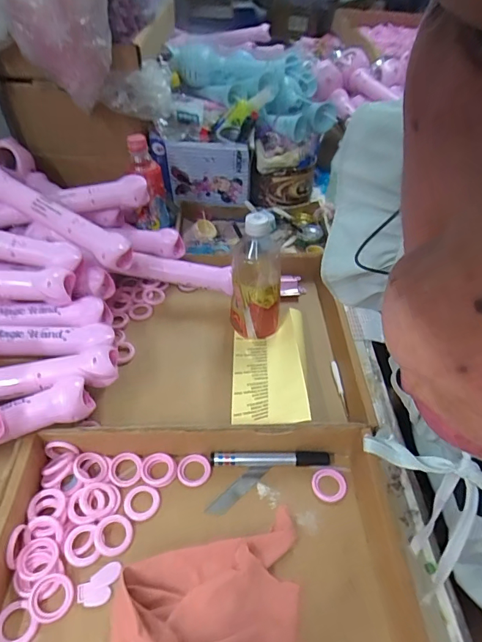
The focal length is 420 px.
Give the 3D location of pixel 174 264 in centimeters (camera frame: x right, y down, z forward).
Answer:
(-10.1, -8.6, 64.0)

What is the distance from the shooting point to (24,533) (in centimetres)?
41.0

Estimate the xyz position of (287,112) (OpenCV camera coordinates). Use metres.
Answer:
(0.093, -0.420, 0.844)

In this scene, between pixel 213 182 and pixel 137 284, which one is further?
pixel 213 182

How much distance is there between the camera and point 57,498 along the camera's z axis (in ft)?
1.439

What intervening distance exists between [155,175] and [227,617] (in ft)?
1.965

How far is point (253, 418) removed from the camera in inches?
20.25

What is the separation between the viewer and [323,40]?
4.971 ft

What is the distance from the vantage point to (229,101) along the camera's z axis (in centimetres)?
79.2

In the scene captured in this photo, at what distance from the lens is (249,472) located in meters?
0.485

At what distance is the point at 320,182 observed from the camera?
100.7 centimetres

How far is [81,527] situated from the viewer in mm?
423

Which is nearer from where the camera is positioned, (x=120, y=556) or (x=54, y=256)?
(x=120, y=556)

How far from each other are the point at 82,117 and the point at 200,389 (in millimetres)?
482

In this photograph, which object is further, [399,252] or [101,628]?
[101,628]

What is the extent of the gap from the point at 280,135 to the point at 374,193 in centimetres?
63.4

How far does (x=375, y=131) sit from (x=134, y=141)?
52.0 cm

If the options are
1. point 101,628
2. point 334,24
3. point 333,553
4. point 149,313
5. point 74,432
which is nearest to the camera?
point 101,628

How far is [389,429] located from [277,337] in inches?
7.74

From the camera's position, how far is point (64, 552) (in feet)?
1.339

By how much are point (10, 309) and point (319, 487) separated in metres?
0.452

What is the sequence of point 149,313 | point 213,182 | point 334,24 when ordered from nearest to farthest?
point 149,313 → point 213,182 → point 334,24

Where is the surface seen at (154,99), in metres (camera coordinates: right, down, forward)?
(-0.144, -0.369, 0.700)
